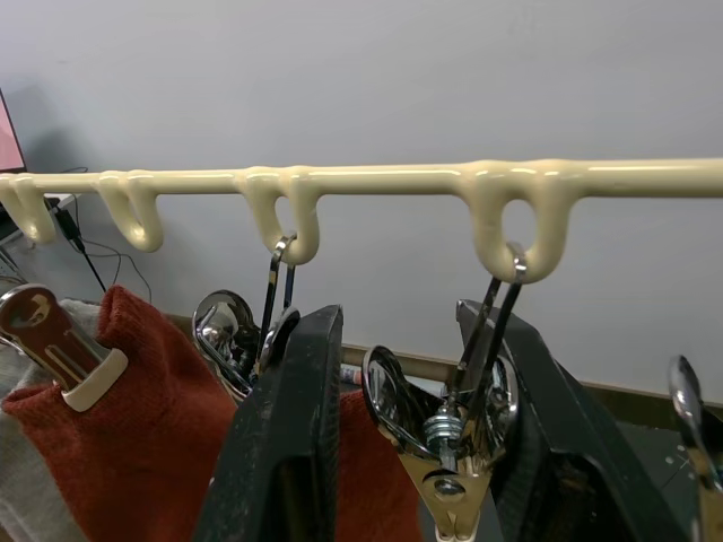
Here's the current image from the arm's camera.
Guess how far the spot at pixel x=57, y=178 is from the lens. 4.7in.
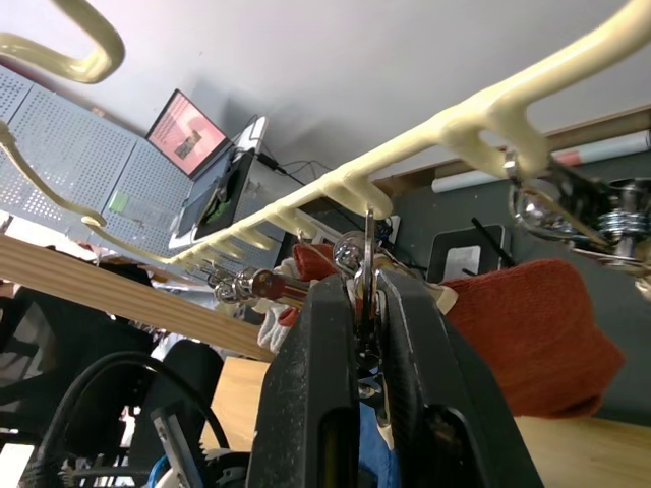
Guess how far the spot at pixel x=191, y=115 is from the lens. 49.3in.
